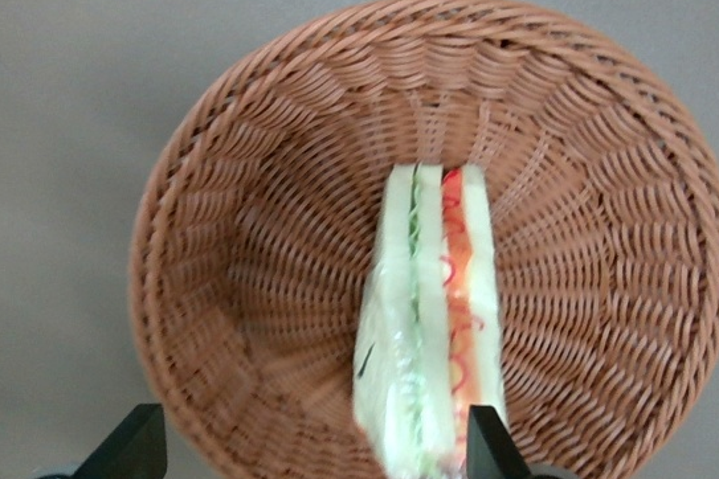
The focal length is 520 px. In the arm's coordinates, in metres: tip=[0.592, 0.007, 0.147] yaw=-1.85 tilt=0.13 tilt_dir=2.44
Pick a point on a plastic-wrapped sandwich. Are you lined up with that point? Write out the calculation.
Plastic-wrapped sandwich: at (429, 335)
Where the gripper would land: (348, 273)
Offset right in the image ≈ 0.039 m
Offset up in the image ≈ 0.002 m
Image right, in the arm's axes = (cos(yaw), sin(yaw)) = (cos(-1.85), sin(-1.85)) = (-0.276, -0.961)
Image up, in the arm's axes = (-sin(yaw), cos(yaw)) = (0.961, -0.276)
Move = offset right × image right + offset up × image up = 0.039 × (-0.276, -0.961) + 0.002 × (0.961, -0.276) = (-0.009, -0.038) m
Goal = tip + move = (0.592, 0.007) + (-0.009, -0.038) = (0.583, -0.031) m
Distance to move = √((-0.009)² + (-0.038)²) = 0.039 m
Lined up (within 0.02 m)? 0.039 ≥ 0.02, so no
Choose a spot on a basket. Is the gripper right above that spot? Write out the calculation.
Basket: at (612, 212)
Where the gripper would land: (348, 273)
Offset right in the image ≈ 0.143 m
Offset up in the image ≈ 0.037 m
Image right, in the arm's axes = (cos(yaw), sin(yaw)) = (cos(-1.85), sin(-1.85)) = (-0.276, -0.961)
Image up, in the arm's axes = (-sin(yaw), cos(yaw)) = (0.961, -0.276)
Move = offset right × image right + offset up × image up = 0.143 × (-0.276, -0.961) + 0.037 × (0.961, -0.276) = (-0.004, -0.148) m
Goal = tip + move = (0.592, 0.007) + (-0.004, -0.148) = (0.588, -0.141) m
Distance to move = √((-0.004)² + (-0.148)²) = 0.148 m
Lined up (within 0.02 m)? 0.148 ≥ 0.02, so no
